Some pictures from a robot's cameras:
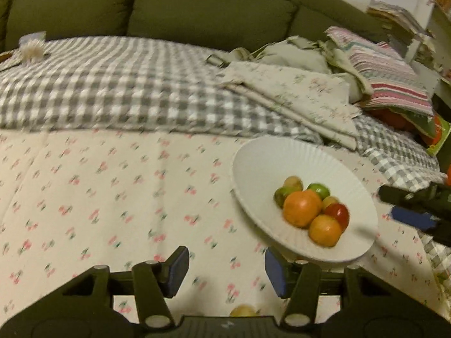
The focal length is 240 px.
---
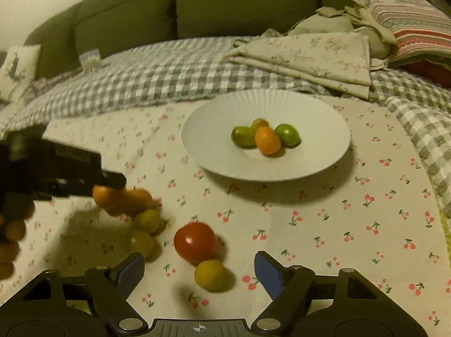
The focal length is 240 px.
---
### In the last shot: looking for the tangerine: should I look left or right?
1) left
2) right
1

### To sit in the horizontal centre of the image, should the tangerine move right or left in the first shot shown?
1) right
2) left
2

